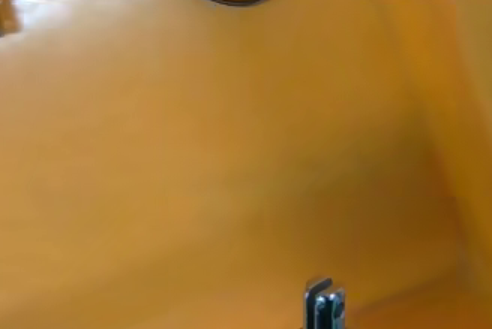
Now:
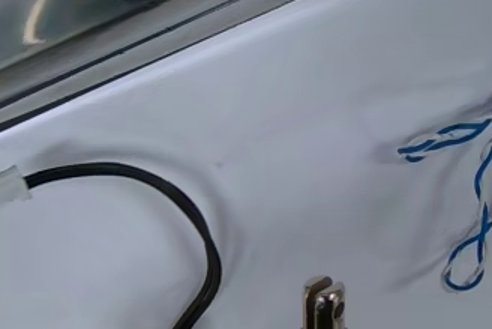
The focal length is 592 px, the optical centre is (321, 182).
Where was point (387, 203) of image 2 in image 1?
out of view
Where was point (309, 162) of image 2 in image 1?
out of view
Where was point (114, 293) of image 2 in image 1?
out of view
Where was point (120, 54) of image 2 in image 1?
out of view
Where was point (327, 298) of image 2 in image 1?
moved
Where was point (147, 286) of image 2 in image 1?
out of view
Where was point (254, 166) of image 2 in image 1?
out of view
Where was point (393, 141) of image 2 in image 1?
out of view
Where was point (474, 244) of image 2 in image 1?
out of view
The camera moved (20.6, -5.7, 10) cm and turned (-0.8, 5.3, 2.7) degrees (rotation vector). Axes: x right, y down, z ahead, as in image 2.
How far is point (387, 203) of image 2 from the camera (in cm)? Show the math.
In image 1: out of view, so can't triangulate
Depth ~ 13.3 cm
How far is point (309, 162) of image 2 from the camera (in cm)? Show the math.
In image 1: out of view, so can't triangulate
Depth ~ 12.6 cm
